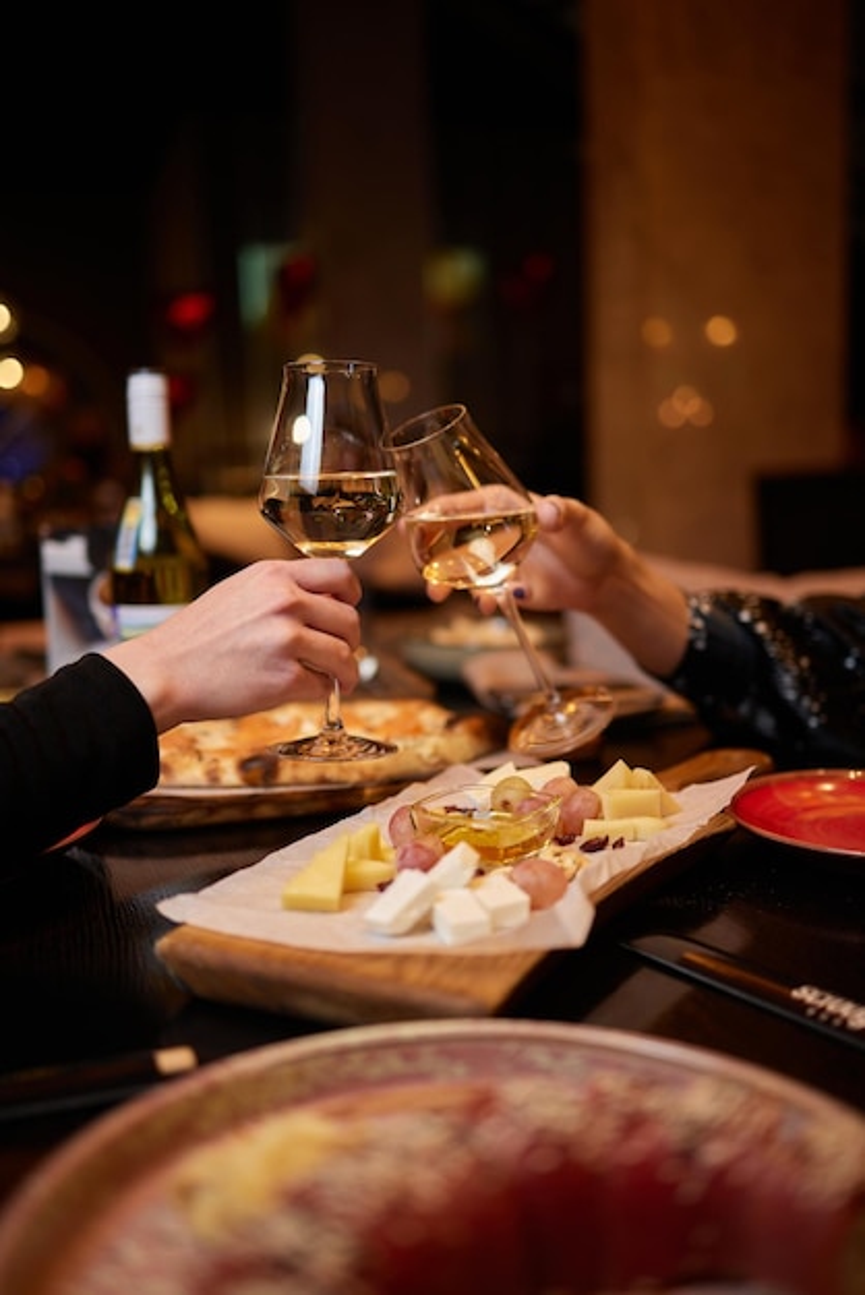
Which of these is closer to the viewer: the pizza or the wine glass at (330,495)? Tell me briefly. The wine glass.
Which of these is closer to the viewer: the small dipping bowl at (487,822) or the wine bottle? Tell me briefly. The small dipping bowl.
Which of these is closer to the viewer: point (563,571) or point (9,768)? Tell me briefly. Point (9,768).
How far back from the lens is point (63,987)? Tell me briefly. 97.7 cm.
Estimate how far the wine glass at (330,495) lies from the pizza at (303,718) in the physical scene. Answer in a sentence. I get 27.8 cm.
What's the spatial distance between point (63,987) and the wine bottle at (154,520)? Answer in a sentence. I'd say 69.7 cm.
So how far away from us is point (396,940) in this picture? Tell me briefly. Looks like 96.0 cm.
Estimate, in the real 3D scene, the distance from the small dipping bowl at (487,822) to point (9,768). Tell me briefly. Best guess: 24.8 cm.
